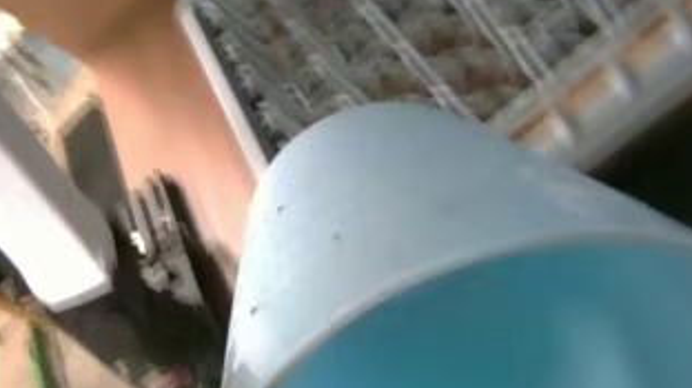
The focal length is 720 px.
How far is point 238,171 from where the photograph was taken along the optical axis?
2.270ft

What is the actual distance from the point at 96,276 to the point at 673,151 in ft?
1.202

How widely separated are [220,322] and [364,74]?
0.248 metres

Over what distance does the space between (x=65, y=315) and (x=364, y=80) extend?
1.025ft

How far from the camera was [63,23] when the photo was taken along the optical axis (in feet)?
3.035

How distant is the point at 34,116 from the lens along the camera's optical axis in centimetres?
264.2

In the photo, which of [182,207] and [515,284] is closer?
[515,284]

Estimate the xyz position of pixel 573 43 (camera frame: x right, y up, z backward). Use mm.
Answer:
(153, 105, -526)

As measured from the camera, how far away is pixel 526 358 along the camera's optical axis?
145mm

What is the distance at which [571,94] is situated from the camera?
1.480 ft

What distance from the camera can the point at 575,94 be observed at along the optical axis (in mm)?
452

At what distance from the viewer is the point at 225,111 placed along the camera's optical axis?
74.3 centimetres

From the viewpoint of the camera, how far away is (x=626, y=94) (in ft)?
1.457

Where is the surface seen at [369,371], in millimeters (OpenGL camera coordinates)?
(4, -35, -147)

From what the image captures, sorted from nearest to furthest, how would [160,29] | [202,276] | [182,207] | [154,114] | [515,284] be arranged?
[515,284]
[202,276]
[182,207]
[154,114]
[160,29]

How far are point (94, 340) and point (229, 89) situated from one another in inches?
11.31

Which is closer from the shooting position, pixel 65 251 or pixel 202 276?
pixel 65 251

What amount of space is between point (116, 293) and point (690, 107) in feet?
1.246

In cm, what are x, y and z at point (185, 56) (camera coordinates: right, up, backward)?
(-19.1, 16.3, -83.0)

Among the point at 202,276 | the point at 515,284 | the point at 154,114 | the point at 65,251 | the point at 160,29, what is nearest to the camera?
the point at 515,284

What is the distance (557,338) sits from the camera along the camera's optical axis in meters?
0.142

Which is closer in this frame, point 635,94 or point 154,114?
point 635,94

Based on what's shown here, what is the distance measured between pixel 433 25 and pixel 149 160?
35.5 cm
